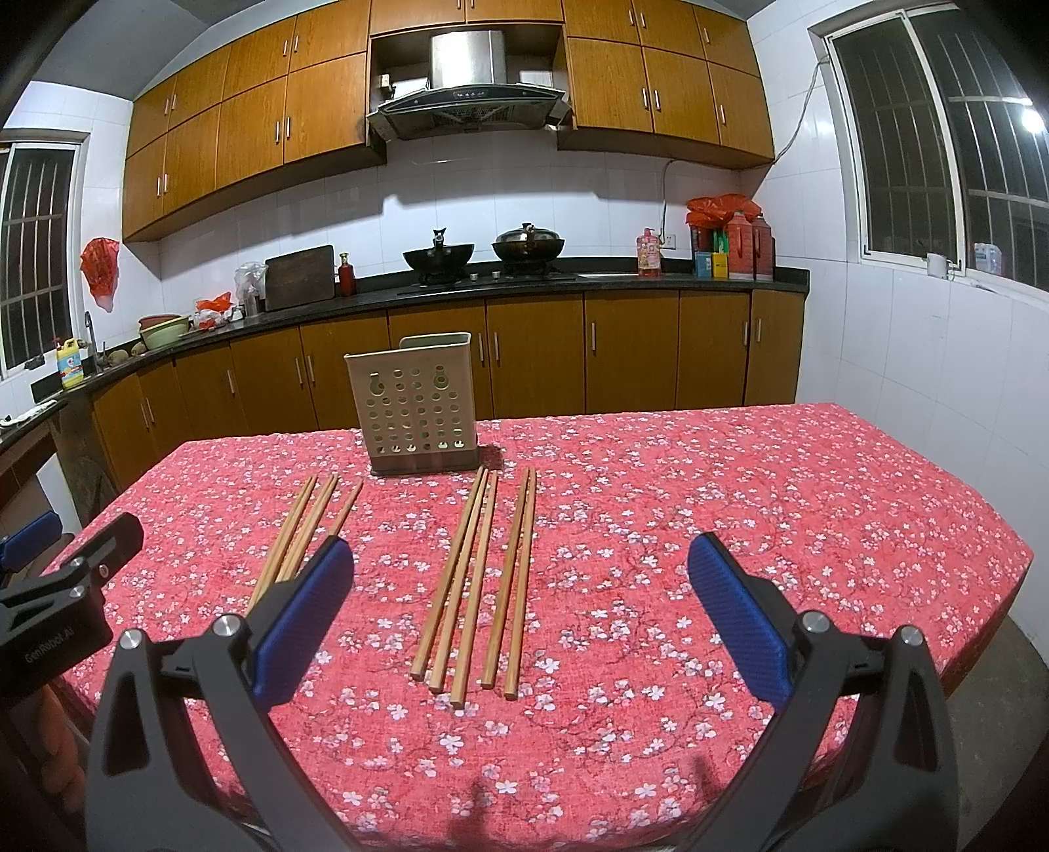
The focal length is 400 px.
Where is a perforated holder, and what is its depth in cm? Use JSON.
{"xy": [413, 394], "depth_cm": 41.4}
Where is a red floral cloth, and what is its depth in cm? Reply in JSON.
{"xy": [635, 720], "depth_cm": 17.3}
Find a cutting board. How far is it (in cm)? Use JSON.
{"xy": [300, 276], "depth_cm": 179.1}
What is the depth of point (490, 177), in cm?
177.7
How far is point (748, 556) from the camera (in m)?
0.280
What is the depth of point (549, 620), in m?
0.250
